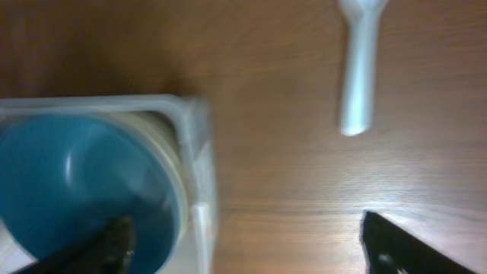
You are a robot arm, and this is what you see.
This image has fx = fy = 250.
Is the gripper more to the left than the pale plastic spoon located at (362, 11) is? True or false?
true

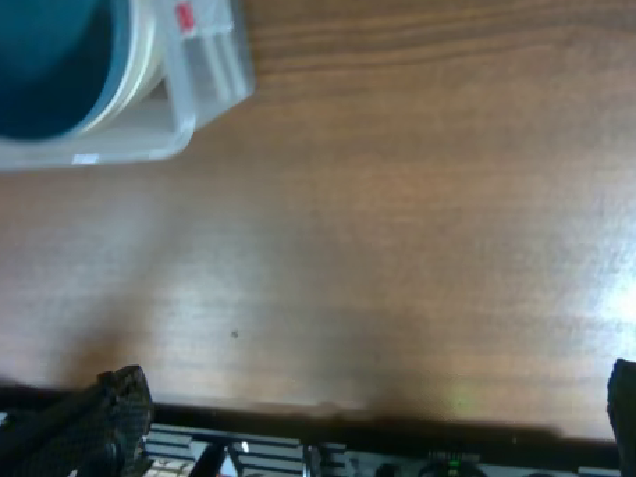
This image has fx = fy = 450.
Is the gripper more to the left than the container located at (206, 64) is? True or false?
false

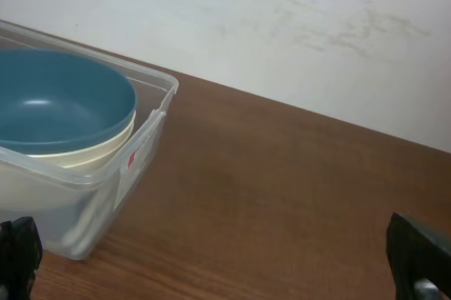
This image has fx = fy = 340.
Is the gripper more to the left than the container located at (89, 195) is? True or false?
false

